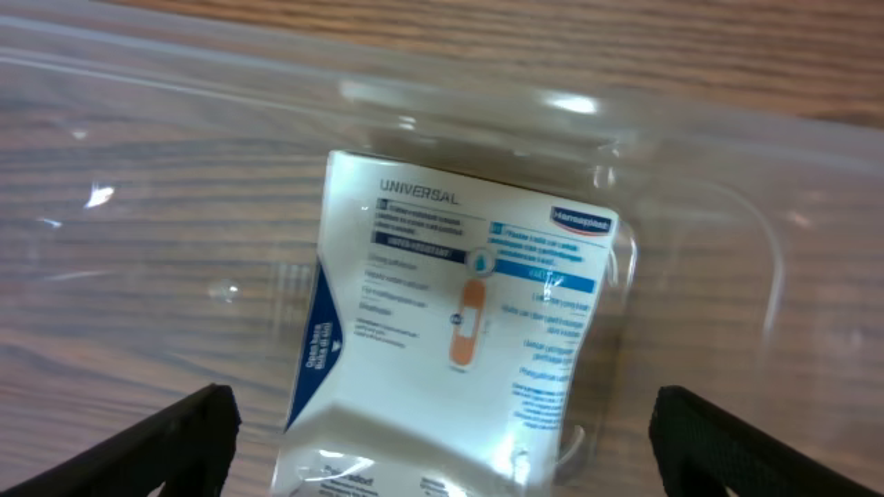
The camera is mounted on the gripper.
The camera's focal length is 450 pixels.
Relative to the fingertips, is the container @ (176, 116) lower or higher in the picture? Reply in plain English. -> In the picture, the container @ (176, 116) appears higher than the fingertips.
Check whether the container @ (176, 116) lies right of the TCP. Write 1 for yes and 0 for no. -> 0
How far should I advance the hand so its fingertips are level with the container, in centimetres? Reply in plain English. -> To be level with the container, the gripper must still advance 9.9 cm.
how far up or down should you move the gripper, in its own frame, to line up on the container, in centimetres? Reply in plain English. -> The gripper-frame vertical offset from the gripper line to the container comes out to 4.6 cm up.
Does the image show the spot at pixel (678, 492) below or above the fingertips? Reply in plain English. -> In the image, the spot at pixel (678, 492) is below the fingertips.
